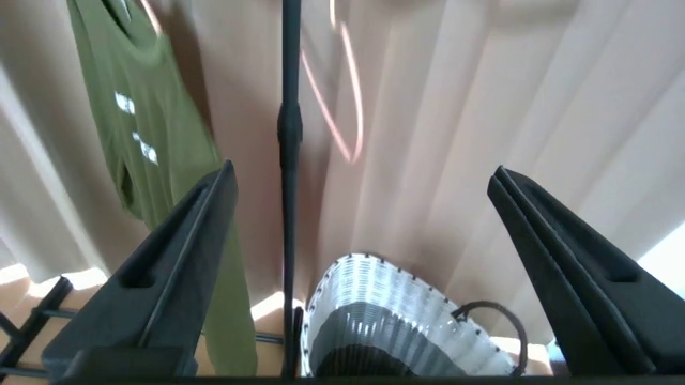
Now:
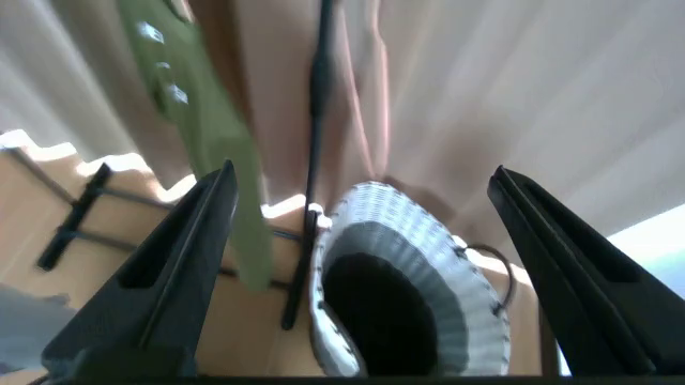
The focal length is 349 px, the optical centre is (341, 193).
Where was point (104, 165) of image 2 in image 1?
[59, 284]
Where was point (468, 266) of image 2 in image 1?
[470, 329]
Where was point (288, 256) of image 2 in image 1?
[272, 361]
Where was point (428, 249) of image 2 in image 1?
[425, 322]
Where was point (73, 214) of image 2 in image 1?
[11, 345]
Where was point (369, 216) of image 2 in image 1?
[356, 296]
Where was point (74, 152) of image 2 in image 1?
[24, 275]
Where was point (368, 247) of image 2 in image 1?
[359, 336]
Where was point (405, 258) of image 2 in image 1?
[401, 341]
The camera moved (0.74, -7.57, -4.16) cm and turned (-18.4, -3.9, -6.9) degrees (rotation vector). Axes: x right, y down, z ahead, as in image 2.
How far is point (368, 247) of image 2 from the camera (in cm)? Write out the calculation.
Same point in image 1: (359, 336)
Lens distortion: small
Corrected for the turn = (359, 336) rotated by (18.4, 3.9, 6.9) degrees = (371, 220)
Shift in y = 220 - 247 = -27 px
Pixels from centre = 220 - 193 = 27 px
Depth = (focal length * move down - pixels from centre * move ahead) / shift = (349 * (-7.57) - 27 * (-4.16)) / (-27) = (-2641.93 - (-112.32)) / (-27) = -2529.61 / (-27) = 93.7 cm
